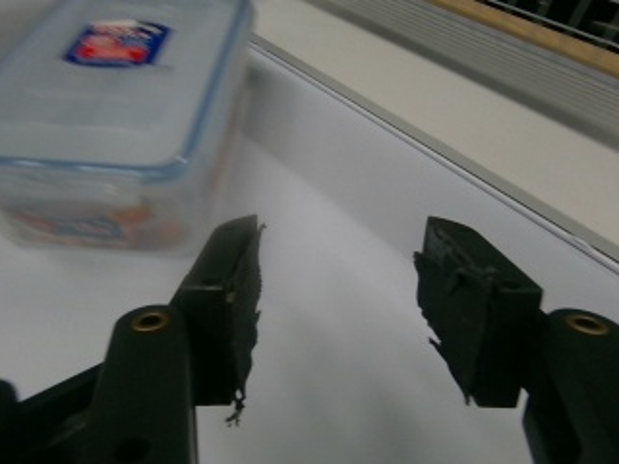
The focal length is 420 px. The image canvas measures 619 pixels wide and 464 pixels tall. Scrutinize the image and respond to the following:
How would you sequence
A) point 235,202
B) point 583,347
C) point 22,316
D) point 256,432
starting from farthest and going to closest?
point 235,202 → point 22,316 → point 256,432 → point 583,347

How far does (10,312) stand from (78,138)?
93mm

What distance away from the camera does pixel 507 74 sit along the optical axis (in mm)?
324

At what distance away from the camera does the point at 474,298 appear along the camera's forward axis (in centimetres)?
7.8

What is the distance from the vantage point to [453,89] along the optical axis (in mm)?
308

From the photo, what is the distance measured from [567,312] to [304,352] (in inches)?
5.34

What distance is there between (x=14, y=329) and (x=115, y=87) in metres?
0.124

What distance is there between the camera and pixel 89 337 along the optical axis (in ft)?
0.629

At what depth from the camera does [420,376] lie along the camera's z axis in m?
0.188

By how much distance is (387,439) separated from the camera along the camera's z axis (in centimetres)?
17.0

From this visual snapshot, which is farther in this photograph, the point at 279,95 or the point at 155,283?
the point at 279,95

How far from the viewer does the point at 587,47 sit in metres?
0.425

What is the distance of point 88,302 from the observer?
20.3 centimetres

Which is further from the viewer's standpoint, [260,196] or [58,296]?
[260,196]

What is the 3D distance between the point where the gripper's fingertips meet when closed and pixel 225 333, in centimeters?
4.5

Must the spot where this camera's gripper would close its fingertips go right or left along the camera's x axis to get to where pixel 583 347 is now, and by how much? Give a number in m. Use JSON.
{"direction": "right", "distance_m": 0.035}

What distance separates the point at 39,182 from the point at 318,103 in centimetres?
20.3

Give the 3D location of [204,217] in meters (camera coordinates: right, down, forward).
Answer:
(-0.055, -0.008, 0.217)

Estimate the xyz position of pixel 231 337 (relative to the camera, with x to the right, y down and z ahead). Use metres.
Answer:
(-0.014, 0.019, 0.074)

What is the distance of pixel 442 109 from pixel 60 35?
9.48 inches

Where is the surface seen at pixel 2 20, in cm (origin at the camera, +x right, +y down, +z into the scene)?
(-28.7, -19.9, 38.4)

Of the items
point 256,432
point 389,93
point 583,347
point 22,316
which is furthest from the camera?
point 389,93

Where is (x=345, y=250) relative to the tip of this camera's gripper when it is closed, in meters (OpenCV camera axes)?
(0.013, 0.004, 0.118)

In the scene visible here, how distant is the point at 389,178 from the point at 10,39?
35.6cm

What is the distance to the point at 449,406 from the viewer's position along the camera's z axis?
7.08 inches

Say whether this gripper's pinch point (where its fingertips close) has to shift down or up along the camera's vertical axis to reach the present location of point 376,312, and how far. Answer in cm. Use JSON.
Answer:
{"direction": "down", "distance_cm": 3.3}

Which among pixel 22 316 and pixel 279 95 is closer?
pixel 22 316
